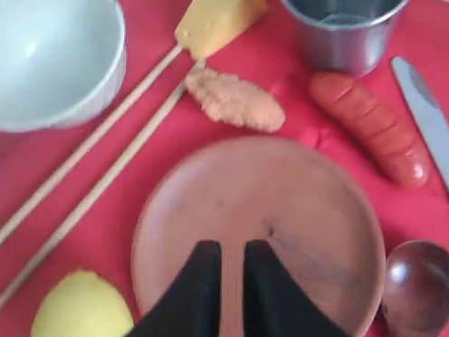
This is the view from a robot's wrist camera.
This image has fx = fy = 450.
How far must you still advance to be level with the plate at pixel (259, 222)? Estimated 0.146 metres.
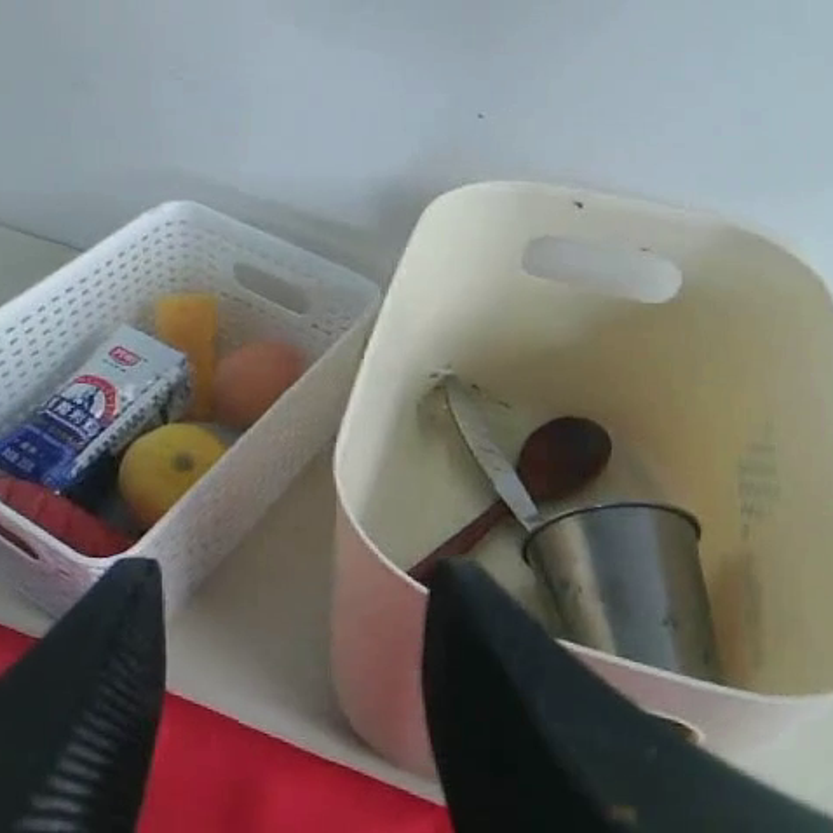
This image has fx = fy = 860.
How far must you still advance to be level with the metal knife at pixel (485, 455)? Estimated 0.325 metres.
